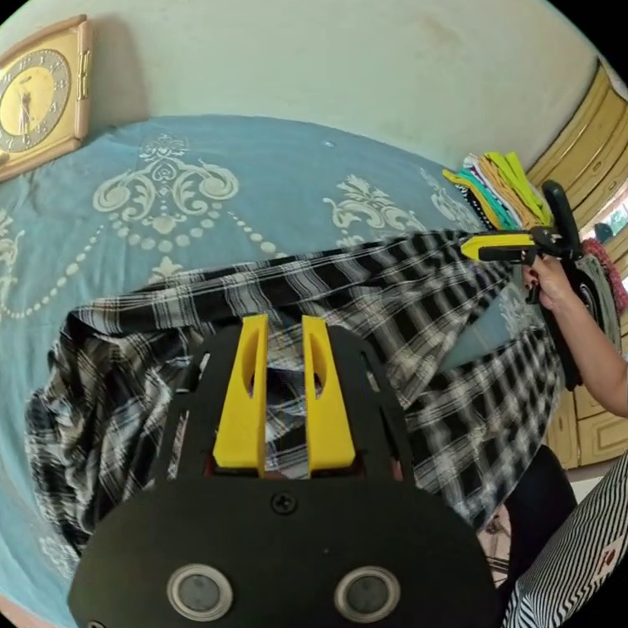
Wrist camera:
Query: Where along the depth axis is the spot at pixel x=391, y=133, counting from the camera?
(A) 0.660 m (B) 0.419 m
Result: (A) 0.660 m
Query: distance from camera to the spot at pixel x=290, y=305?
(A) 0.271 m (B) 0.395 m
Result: (A) 0.271 m
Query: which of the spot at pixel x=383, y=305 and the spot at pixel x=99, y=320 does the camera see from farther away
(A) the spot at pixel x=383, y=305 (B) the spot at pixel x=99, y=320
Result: (A) the spot at pixel x=383, y=305
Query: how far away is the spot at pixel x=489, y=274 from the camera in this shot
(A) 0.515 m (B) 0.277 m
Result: (A) 0.515 m
